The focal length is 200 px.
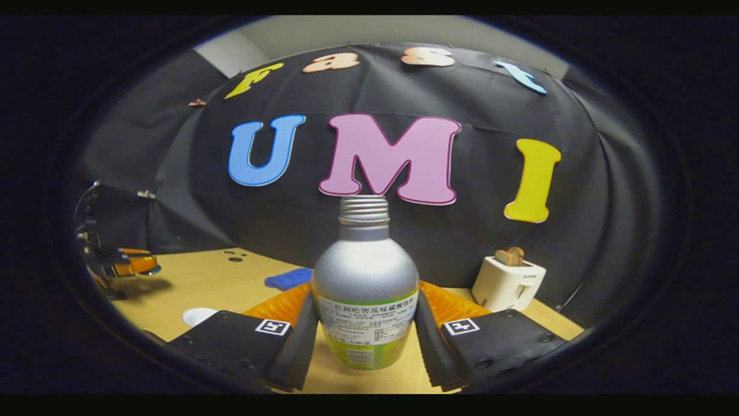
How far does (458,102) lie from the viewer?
462mm

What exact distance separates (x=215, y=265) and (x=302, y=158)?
1.666 ft

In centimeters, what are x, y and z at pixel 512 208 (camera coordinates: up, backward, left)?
(0.1, -45.2, -40.5)

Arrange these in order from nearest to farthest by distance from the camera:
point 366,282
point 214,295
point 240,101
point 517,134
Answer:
point 366,282 < point 214,295 < point 517,134 < point 240,101

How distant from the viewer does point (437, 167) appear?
1.604 ft

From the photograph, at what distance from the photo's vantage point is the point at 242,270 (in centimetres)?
52.3

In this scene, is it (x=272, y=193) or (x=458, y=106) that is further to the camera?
(x=272, y=193)

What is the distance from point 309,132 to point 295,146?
2.54 inches

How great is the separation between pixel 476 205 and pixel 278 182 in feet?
1.934

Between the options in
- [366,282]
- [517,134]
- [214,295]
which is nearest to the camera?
[366,282]

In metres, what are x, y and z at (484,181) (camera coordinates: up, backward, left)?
(0.082, -0.466, -0.312)

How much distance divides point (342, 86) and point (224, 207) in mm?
616

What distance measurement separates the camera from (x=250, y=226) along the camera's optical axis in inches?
23.60

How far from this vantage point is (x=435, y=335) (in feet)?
0.234

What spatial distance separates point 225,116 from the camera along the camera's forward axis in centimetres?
54.9

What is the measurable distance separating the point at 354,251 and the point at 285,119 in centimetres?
62.1

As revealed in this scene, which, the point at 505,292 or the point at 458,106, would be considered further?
the point at 458,106

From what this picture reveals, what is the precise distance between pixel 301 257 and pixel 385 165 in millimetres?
420

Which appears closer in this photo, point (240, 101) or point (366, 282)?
point (366, 282)

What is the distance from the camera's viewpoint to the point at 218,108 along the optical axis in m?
0.560

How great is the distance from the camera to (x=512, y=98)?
0.419 metres

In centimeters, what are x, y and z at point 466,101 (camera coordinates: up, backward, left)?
(35.8, -45.6, -28.9)

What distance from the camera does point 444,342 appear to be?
0.064 metres
